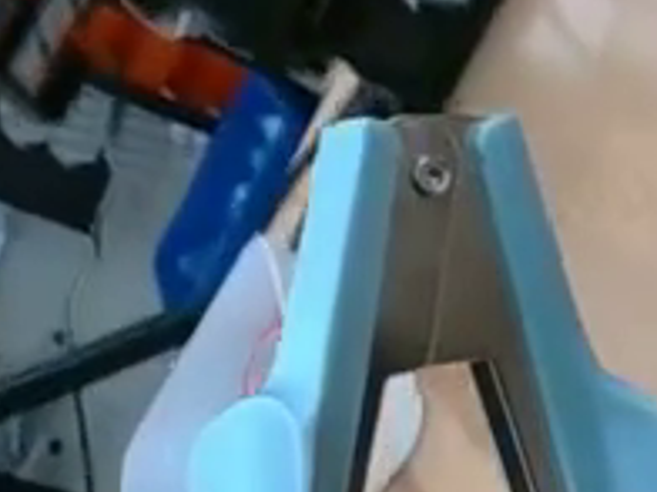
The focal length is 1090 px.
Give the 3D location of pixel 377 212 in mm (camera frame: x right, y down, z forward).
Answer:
(5, -3, 116)

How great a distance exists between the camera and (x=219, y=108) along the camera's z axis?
2.812 meters

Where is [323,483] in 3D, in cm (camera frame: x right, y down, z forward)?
(-0.1, 2.4, 10.7)

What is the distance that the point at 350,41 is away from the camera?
62.9 cm

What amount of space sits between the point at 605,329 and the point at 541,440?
34.6 cm

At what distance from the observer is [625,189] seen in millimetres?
482

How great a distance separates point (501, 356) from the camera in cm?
12.0

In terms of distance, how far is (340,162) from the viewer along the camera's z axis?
4.69 inches

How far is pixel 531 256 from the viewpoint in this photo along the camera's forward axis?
0.120m

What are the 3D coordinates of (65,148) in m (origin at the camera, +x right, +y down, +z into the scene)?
(-0.703, -0.257, 2.879)

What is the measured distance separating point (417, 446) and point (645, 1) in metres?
0.227

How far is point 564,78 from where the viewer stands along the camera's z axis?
0.553m

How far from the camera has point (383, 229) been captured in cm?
11.6

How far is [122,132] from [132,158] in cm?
10.7

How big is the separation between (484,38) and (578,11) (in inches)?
3.27

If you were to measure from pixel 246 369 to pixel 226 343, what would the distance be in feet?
0.065

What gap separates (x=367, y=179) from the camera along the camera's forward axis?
0.117 m
